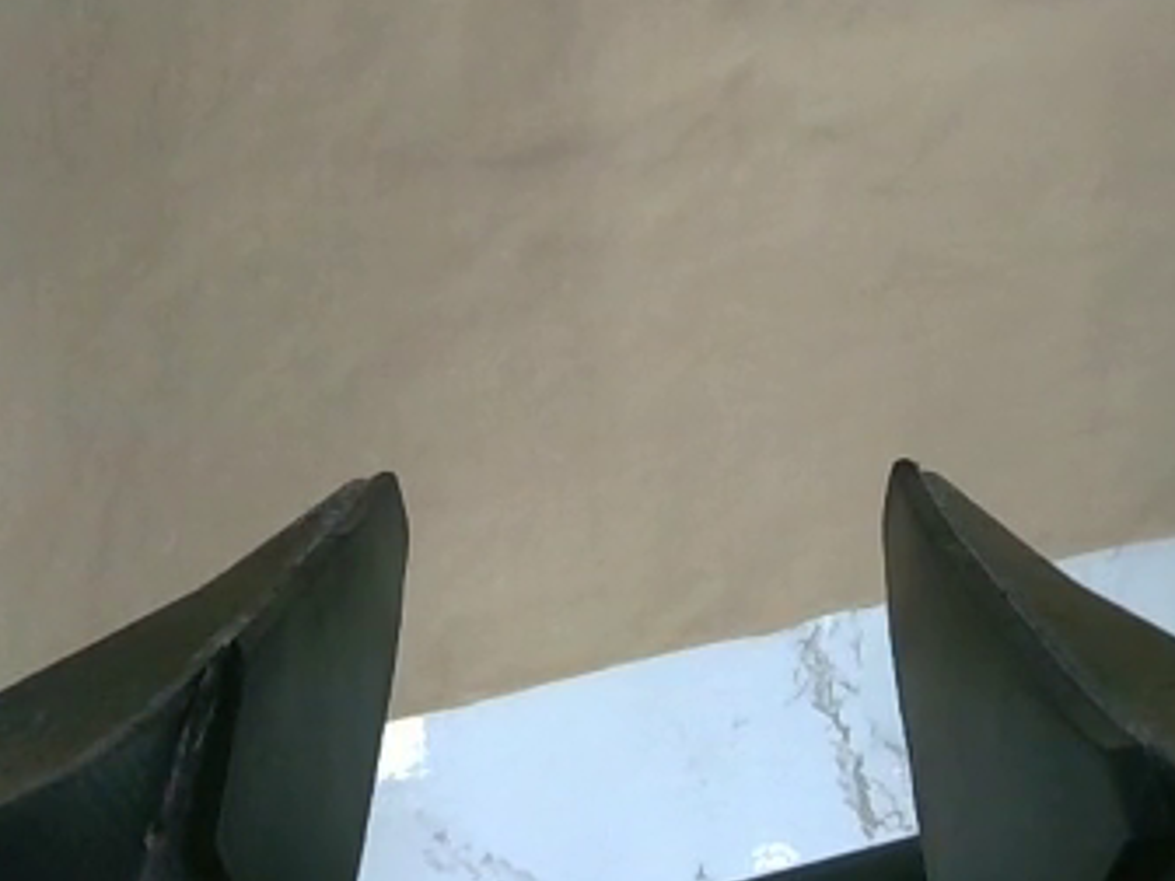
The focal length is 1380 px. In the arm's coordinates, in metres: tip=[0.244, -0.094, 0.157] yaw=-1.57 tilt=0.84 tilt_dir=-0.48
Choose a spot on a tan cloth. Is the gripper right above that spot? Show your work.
Tan cloth: at (627, 15)
Where the gripper would land: (309, 317)
Gap right in the picture ≈ 0.071 m
Gap up in the picture ≈ 0.062 m
Picture right, in the arm's axes = (cos(yaw), sin(yaw)) = (cos(-1.57), sin(-1.57)) = (0.001, -1.000)
Picture up, in the arm's axes = (-sin(yaw), cos(yaw)) = (1.000, 0.001)
Move = gap right × picture right + gap up × picture up = 0.071 × (0.001, -1.000) + 0.062 × (1.000, 0.001) = (0.062, -0.071) m
New position = tip + move = (0.244, -0.094) + (0.062, -0.071) = (0.306, -0.165) m
Distance to move = √(0.062² + (-0.071)²) = 0.094 m
Lined up (within 0.02 m)? 0.094 ≥ 0.02, so no
